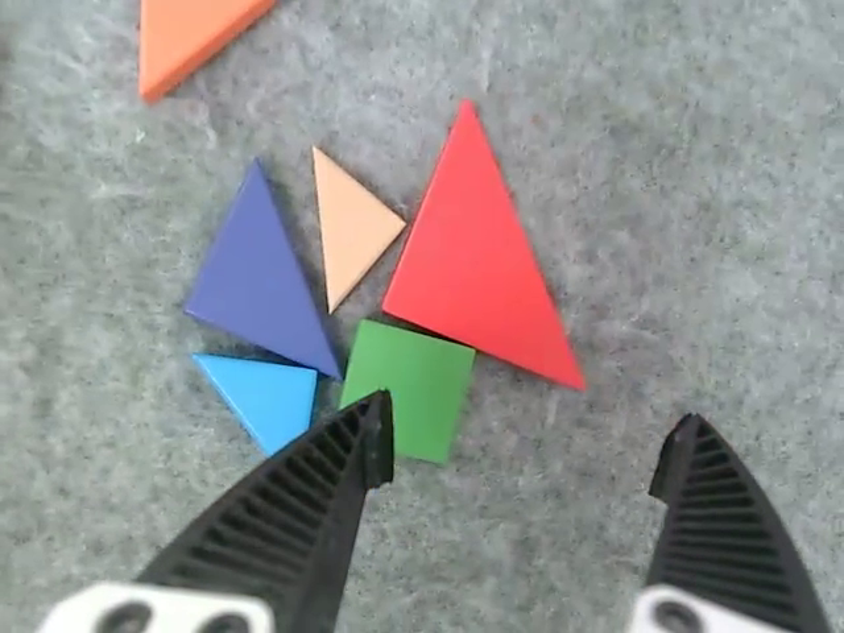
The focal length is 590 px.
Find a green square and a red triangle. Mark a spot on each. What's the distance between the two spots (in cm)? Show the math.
Green square: at (423, 369), depth ≈ 17.2 cm
Red triangle: at (467, 282), depth ≈ 17.7 cm
Difference across the image ≈ 2.9 cm
Depth difference = 17.7 − 17.2 = 0.5 cm
Straight-line distance = √(difference across the image² + depth difference²) = √(2.9² + 0.5²) = 2.9 cm
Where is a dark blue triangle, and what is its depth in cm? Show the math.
Position in the image: (251, 293)
Edge pixels: (187, 312), (300, 268)
Size in pixels = √((300 − 187)² + (312 − 268)²) = 121 px
Physical size ≈ 3.2 cm
Depth = focal length × physical size ÷ size in pixels = 590 × 3.2 ÷ 121 = 15.6 cm
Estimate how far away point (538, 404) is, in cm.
18.9
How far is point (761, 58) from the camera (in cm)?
20.9
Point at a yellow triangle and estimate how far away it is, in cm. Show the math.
Position in the image: (359, 224)
Edge pixels: (321, 230), (404, 221)
Size in pixels = √((404 − 321)² + (230 − 221)²) = 83 px
Physical size ≈ 2.4 cm
Depth = focal length × physical size ÷ size in pixels = 590 × 2.4 ÷ 83 = 17.1 cm
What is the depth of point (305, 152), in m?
0.175
